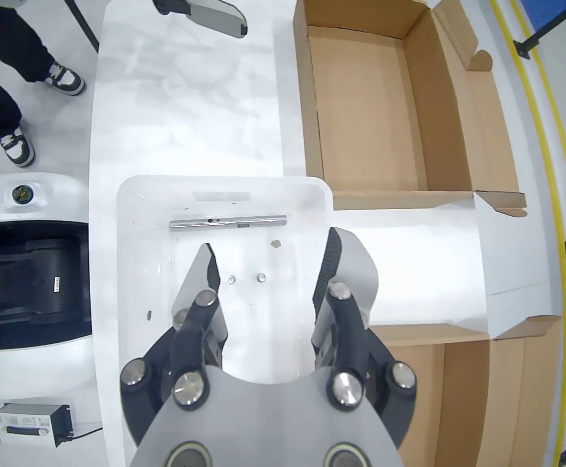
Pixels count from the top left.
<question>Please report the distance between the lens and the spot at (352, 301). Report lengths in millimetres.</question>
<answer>The spot at (352, 301) sits about 81mm away.</answer>
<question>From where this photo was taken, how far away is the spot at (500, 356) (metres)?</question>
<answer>0.255m or so.</answer>
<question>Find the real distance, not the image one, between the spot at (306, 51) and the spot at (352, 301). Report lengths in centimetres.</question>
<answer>They're about 33.6cm apart.</answer>
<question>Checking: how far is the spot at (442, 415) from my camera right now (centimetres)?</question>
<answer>29.6cm from the camera.</answer>
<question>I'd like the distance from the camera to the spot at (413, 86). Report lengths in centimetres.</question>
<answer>Around 35.0cm.</answer>
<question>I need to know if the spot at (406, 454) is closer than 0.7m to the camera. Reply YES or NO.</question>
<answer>YES</answer>
